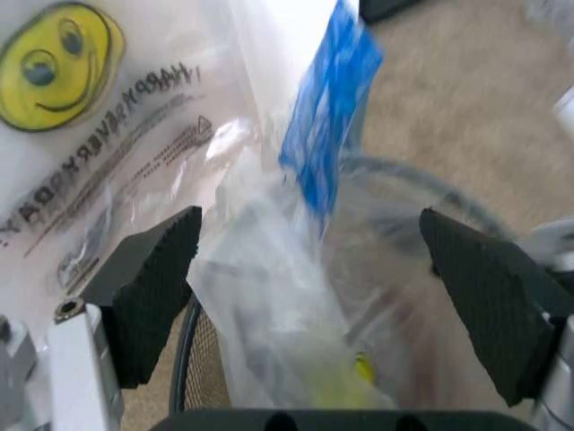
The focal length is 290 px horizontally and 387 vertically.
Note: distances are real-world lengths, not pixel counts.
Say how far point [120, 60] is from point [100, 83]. Measured point to point, point [120, 60] and point [100, 83] are 27 millimetres apart.
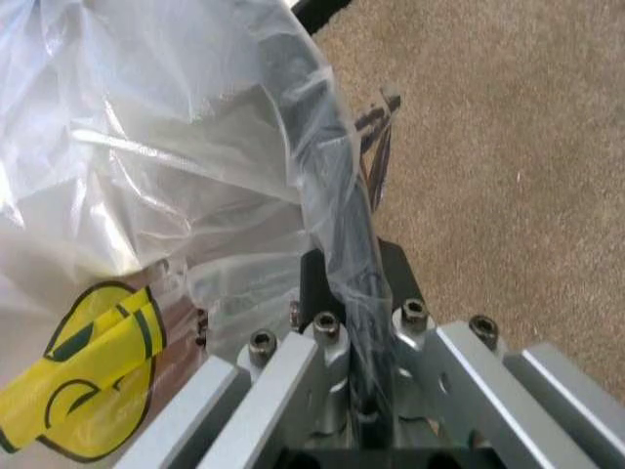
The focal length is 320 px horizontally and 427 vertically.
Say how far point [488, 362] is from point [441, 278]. Measured point to point, point [488, 362] and point [441, 278] are 318 millimetres apart.
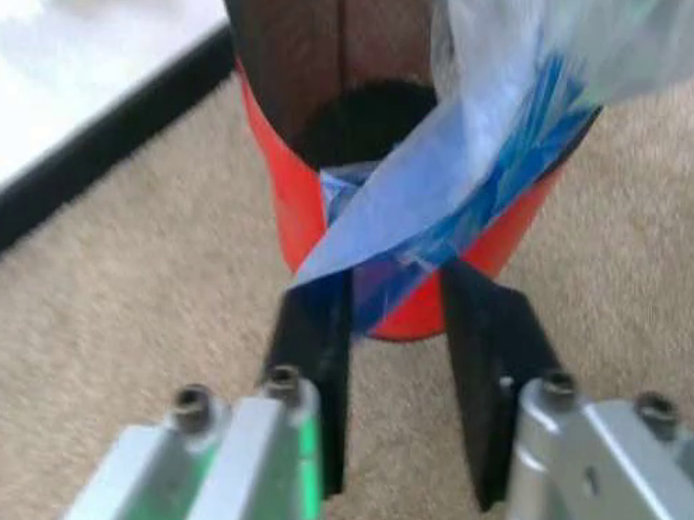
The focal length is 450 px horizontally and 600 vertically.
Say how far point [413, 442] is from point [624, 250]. Measured point to point, point [413, 442] and point [624, 250] are 246 millimetres apart.
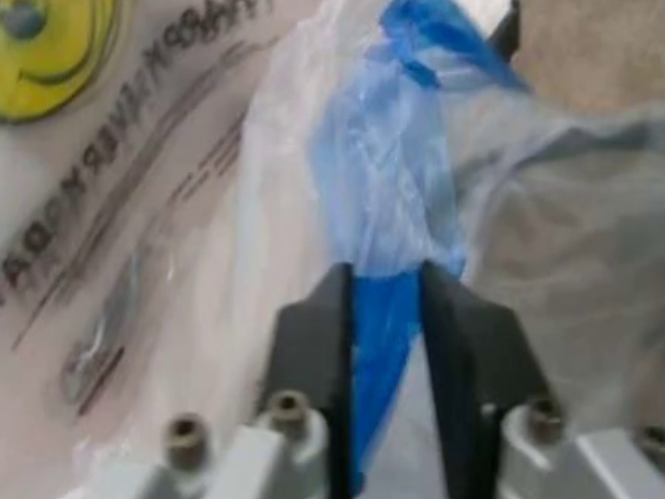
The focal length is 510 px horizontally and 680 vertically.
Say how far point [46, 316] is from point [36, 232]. Measured point to point, point [46, 316] and point [36, 232] are 35 millimetres apart.
